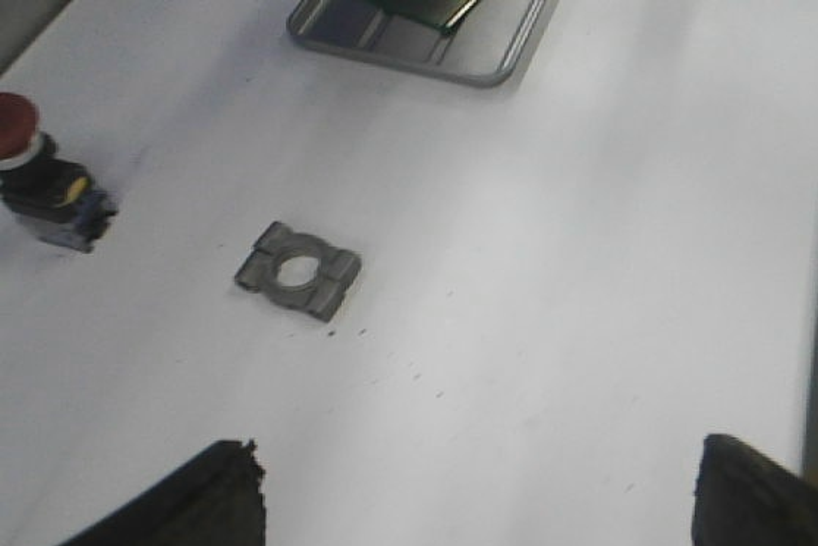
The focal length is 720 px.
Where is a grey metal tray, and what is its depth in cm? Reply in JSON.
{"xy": [480, 55], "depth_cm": 43.6}
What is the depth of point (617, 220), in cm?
36.9
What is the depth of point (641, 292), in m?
0.347
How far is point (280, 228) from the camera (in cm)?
36.5
